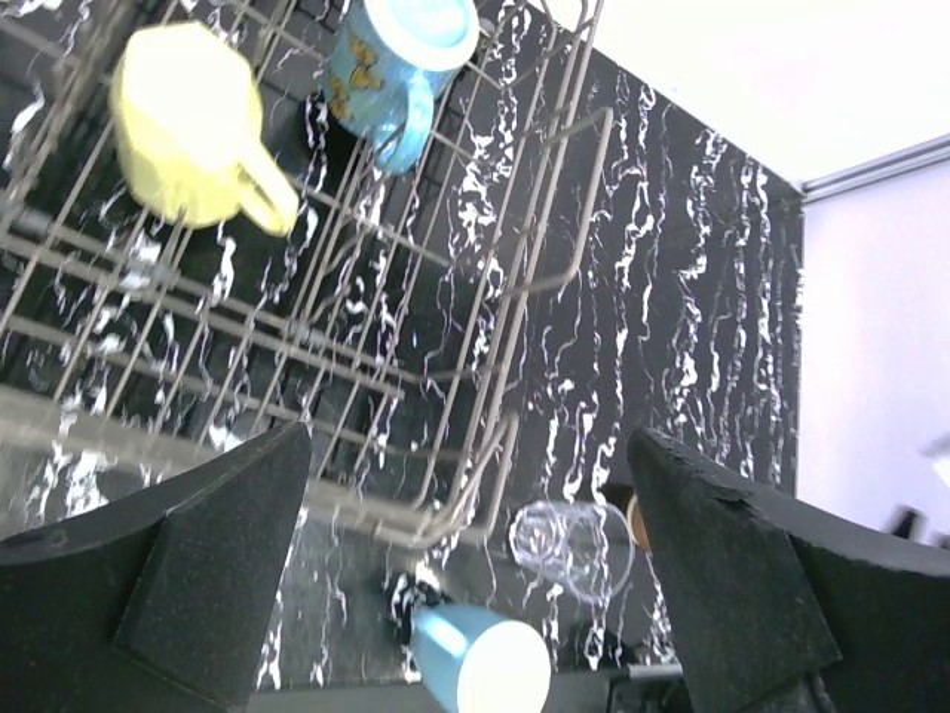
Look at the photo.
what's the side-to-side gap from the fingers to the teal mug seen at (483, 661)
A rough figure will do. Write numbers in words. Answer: right: six millimetres
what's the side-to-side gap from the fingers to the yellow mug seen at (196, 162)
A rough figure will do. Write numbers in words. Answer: left: one hundred fifty-five millimetres
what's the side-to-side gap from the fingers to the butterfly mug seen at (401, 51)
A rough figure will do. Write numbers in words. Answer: left: forty-nine millimetres
